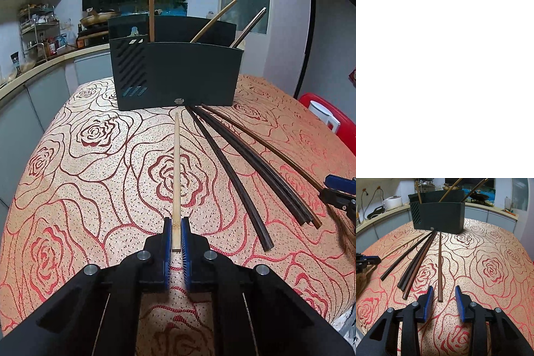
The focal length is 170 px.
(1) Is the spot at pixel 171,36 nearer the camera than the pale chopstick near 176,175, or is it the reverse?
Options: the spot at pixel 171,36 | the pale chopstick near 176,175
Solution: the pale chopstick near 176,175
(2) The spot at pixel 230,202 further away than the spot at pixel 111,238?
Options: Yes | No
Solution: Yes
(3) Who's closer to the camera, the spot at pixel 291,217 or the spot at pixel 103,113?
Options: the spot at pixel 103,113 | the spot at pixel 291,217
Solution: the spot at pixel 291,217
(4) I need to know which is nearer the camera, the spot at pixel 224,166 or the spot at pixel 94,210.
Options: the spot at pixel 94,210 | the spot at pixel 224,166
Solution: the spot at pixel 94,210
